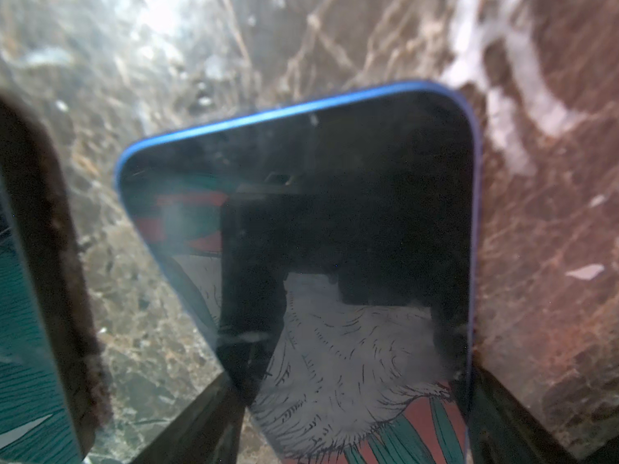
Query: So how far away from us is the phone @ column 303, row 211 in this picture?
Options: 16 mm | 31 mm | 123 mm | 62 mm
Result: 62 mm
Query: Lateral offset, tool tip to the phone @ column 303, row 211? (Unit: millimeters) Roughly is fine.
Result: 11 mm to the left
Query: Using the camera on the wrist, should the hand be nudged up or down to point right at the phone @ column 303, row 211?
Options: down | up
Result: up
